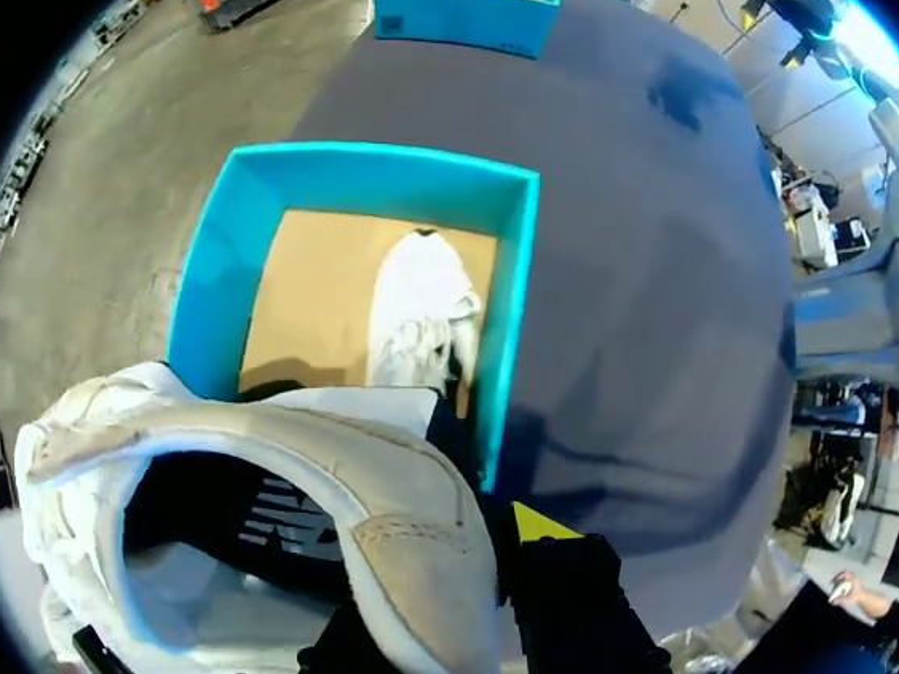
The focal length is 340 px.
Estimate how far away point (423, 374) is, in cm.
27.5
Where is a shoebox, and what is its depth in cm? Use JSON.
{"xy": [302, 222], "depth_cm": 34.0}
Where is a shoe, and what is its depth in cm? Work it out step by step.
Position in the image: (427, 304)
Opposite edges: (372, 305), (479, 314)
Apparent span = √((479 - 372)² + (314 - 305)²) = 107 px
Actual span ≈ 9.8 cm
Depth = focal length · actual span / apparent span = 340 · 9.8 / 107 = 31.1 cm
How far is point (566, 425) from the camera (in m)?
0.395
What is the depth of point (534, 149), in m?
0.396
